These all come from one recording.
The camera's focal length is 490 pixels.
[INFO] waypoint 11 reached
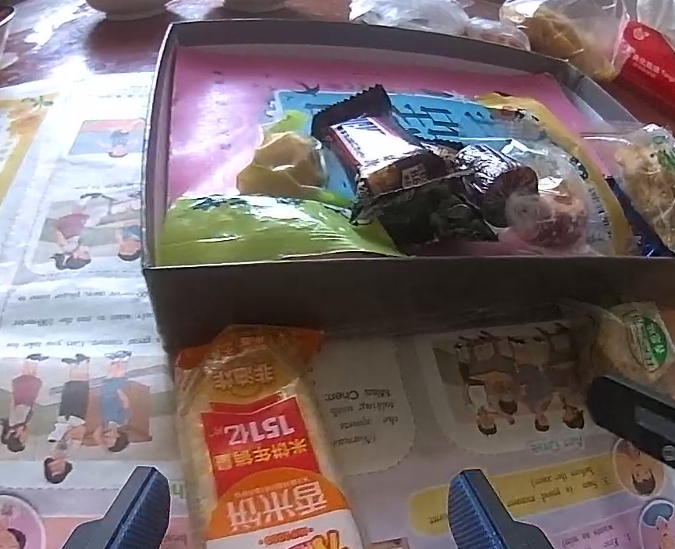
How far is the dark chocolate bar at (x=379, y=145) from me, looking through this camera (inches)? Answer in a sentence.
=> In camera coordinates, the dark chocolate bar at (x=379, y=145) has a depth of 6.5 inches.
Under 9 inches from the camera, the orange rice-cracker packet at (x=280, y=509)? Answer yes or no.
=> yes
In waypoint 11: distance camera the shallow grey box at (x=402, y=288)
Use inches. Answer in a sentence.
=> The shallow grey box at (x=402, y=288) has a depth from the camera of 5.9 inches.
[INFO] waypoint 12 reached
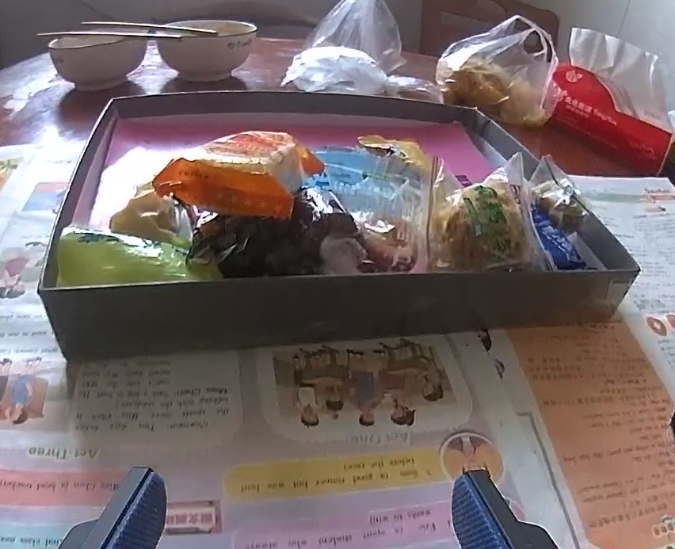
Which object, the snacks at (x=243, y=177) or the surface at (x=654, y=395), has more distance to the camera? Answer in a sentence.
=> From the camera's viewpoint, the farther of the snacks at (x=243, y=177) and the surface at (x=654, y=395) is the surface at (x=654, y=395).
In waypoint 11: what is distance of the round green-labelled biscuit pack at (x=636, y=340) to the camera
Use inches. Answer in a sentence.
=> The camera is separated from the round green-labelled biscuit pack at (x=636, y=340) by 6.1 inches.
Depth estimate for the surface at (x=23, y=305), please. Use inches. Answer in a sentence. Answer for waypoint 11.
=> The surface at (x=23, y=305) appears at a camera distance of 6.1 inches.
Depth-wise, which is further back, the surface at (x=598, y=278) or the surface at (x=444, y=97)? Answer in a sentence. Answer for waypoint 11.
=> Seen from the camera, of the surface at (x=598, y=278) and the surface at (x=444, y=97) the further one is the surface at (x=444, y=97).
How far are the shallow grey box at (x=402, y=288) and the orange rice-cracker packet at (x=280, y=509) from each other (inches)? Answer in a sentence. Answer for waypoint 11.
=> The shallow grey box at (x=402, y=288) and the orange rice-cracker packet at (x=280, y=509) are 3.0 inches apart.
